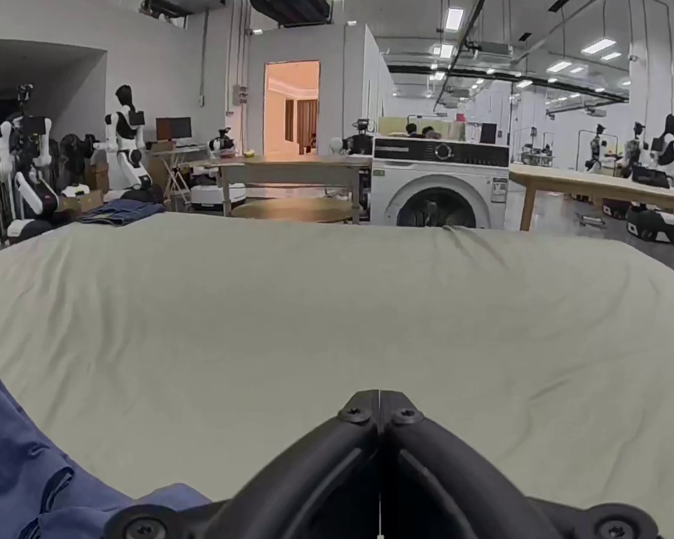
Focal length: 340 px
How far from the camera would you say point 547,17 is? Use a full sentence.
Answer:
Point 547,17 appears at a camera distance of 239.8 inches.
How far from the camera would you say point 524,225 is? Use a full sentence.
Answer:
Point 524,225 appears at a camera distance of 52.9 inches.
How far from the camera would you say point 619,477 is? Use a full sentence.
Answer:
Point 619,477 appears at a camera distance of 7.6 inches.
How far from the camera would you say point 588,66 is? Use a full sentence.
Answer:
Point 588,66 appears at a camera distance of 218.6 inches.
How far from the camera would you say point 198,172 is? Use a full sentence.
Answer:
Point 198,172 appears at a camera distance of 147.3 inches.
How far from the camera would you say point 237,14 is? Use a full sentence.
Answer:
Point 237,14 appears at a camera distance of 197.9 inches.
